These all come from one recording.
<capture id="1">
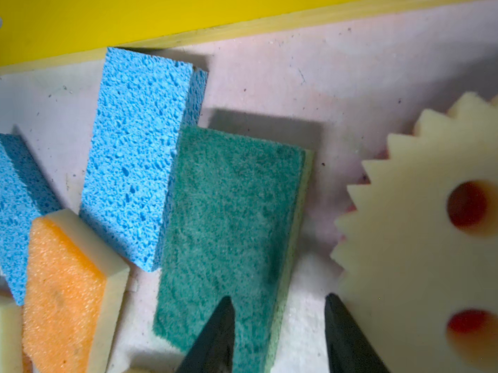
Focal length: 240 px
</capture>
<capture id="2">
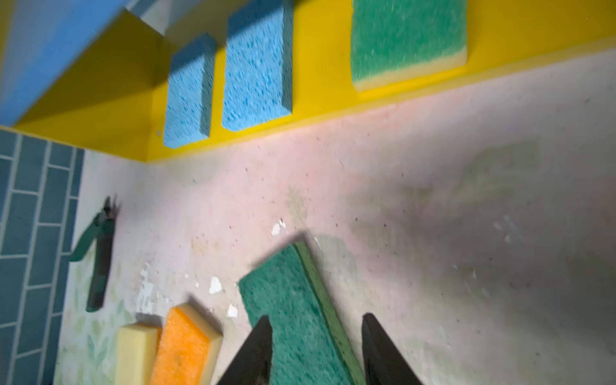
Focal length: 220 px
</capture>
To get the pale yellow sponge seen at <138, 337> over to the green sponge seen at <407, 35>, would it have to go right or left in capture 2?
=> Right.
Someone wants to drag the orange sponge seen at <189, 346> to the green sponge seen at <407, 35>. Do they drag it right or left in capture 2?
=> Right.
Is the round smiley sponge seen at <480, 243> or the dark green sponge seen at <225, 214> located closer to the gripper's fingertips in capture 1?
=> The dark green sponge.
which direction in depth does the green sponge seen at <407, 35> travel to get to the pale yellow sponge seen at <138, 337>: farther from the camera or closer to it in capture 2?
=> Farther.
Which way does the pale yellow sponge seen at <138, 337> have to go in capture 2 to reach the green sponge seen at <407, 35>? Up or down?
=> Up.
